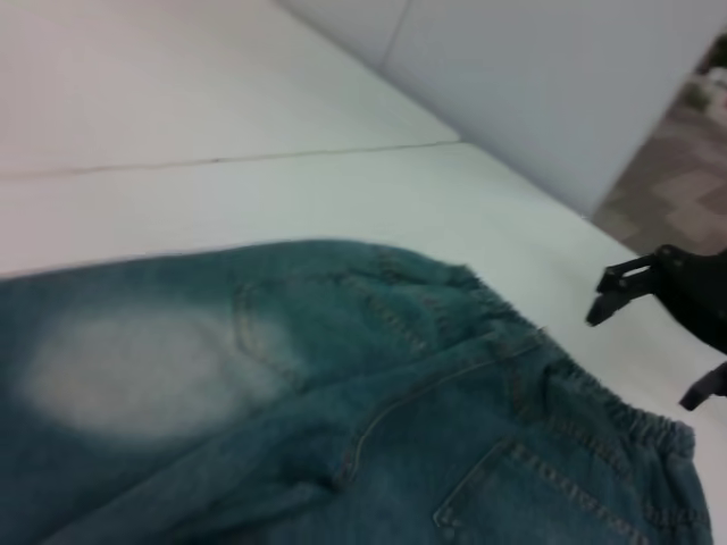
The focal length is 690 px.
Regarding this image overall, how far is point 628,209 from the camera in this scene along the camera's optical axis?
3.241 m

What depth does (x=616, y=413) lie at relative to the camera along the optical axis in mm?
519

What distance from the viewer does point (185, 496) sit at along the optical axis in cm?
30.8

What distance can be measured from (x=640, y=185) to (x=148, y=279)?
11.764 ft

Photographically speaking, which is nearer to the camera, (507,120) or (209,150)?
(209,150)

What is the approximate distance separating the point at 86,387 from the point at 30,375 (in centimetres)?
2.7

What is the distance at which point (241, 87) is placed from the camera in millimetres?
779

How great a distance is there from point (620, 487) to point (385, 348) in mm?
183

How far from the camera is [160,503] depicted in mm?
300

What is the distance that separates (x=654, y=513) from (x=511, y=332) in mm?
157

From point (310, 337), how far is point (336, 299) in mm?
52

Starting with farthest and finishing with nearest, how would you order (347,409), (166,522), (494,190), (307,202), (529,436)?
(494,190)
(307,202)
(529,436)
(347,409)
(166,522)

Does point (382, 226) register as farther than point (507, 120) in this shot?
No

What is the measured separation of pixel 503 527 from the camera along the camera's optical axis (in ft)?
1.332

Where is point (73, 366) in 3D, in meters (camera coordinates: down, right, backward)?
(0.047, -0.147, -0.364)

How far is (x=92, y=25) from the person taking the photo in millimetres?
740

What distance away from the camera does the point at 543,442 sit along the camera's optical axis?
47.4 cm

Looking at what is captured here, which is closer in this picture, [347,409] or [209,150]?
[347,409]

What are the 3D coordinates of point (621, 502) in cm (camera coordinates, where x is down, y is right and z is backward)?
(14.9, 17.5, -46.1)

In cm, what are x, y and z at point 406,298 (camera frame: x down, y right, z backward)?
(1.7, 3.9, -53.3)

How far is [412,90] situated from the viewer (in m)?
1.031

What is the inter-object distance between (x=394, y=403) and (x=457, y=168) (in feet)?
1.660

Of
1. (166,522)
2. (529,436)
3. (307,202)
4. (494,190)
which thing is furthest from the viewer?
(494,190)
